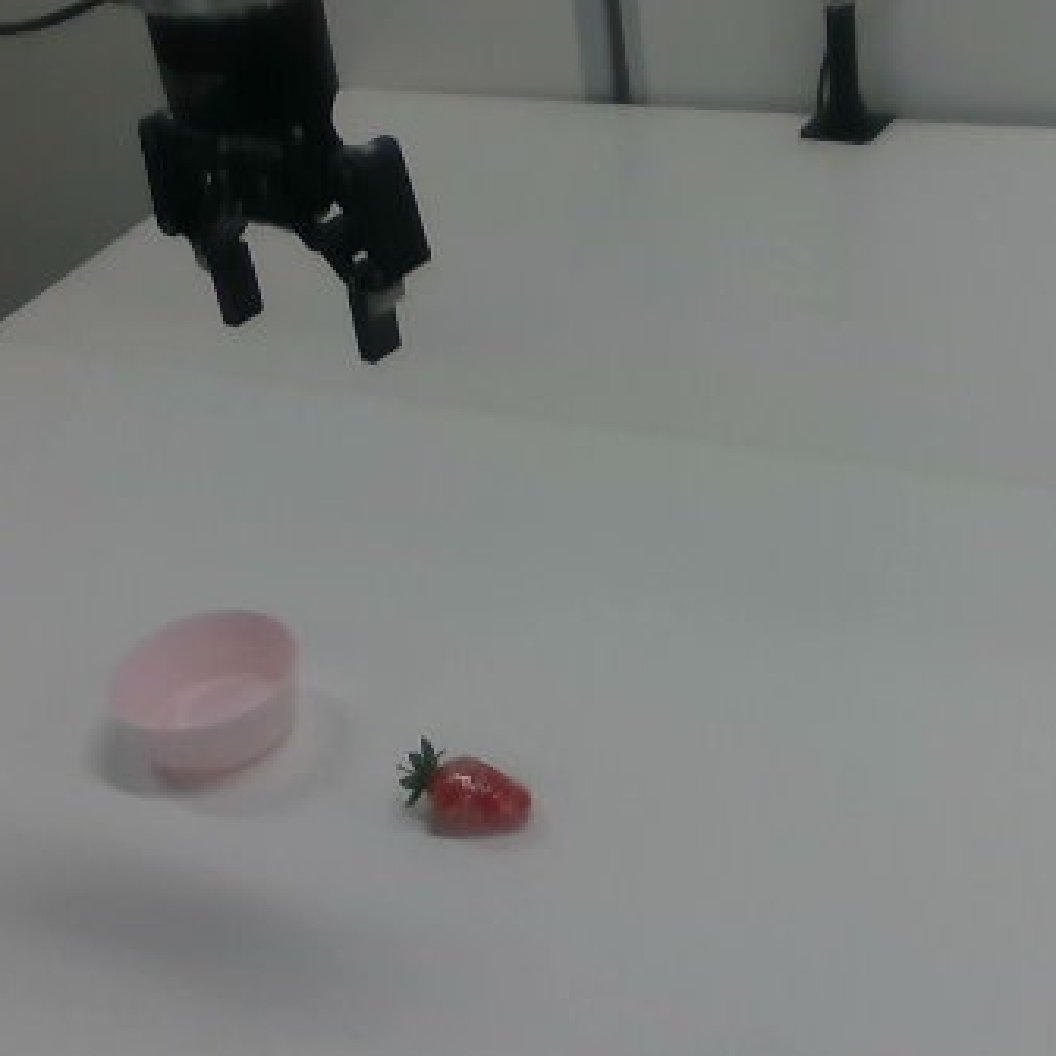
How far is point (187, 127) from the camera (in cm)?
82.1
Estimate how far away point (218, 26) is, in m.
0.808
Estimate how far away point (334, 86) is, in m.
0.833
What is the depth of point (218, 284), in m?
0.911
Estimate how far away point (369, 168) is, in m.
0.811
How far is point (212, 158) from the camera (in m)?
0.864
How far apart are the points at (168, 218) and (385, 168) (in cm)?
14.2
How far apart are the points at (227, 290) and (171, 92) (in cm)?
12.1
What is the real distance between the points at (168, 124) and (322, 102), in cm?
9.8
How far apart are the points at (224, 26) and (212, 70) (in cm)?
1.9
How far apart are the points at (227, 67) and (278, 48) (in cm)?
2.2
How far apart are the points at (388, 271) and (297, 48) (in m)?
0.101
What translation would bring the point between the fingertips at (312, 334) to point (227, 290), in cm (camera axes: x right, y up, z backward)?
-4.2, 2.2, -0.9
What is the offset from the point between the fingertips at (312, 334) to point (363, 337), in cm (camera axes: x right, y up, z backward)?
2.8, -0.5, 4.0
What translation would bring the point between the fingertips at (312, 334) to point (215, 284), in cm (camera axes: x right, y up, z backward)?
-4.8, 2.5, -0.8
